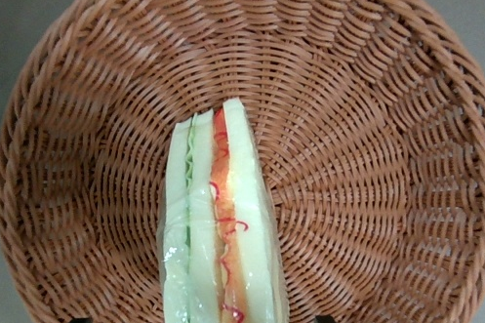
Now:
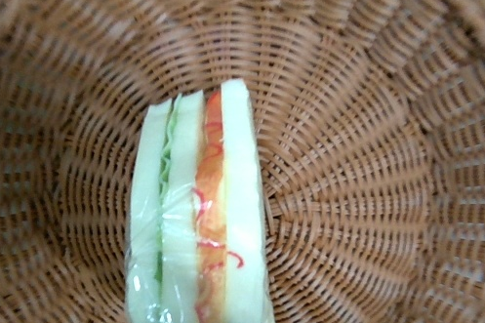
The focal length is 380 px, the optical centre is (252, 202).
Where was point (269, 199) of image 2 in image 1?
[271, 190]
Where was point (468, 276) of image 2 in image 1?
[439, 252]
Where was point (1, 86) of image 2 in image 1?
[53, 101]
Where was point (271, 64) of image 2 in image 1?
[271, 78]
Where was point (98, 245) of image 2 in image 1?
[127, 232]
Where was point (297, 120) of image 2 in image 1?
[293, 124]
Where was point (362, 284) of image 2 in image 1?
[351, 261]
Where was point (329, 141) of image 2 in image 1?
[320, 140]
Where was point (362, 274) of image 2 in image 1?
[351, 253]
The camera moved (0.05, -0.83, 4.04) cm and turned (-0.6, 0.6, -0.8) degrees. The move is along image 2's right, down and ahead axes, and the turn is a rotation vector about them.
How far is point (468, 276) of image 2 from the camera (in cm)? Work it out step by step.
Match in image 1: (439, 252)
Lens distortion: small
Without the rotation = (439, 252) rotated by (0.6, -0.6, 0.8) degrees = (433, 250)
Parallax in x = 433 - 468 = -35 px
Pixels from centre = 433 - 252 = 181 px
Depth = (focal length * move right - pixels from centre * move ahead) / parallax = (380 * 0.05 - 181 * 4.04) / (-35) = (19 - 731.24) / (-35) = -712.24 / (-35) = 20.3 cm
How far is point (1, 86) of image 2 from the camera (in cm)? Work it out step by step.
Match in image 1: (53, 101)
Lens distortion: small
Without the rotation = (53, 101) rotated by (0.6, -0.6, 0.8) degrees = (49, 93)
Parallax in x = 49 - 1 = 48 px
Pixels from centre = 49 - 252 = -203 px
Depth = (focal length * move right - pixels from centre * move ahead) / parallax = (380 * 0.05 - (-203) * 4.04) / 48 = (19 - (-820.12)) / 48 = 839.12 / 48 = 17.5 cm
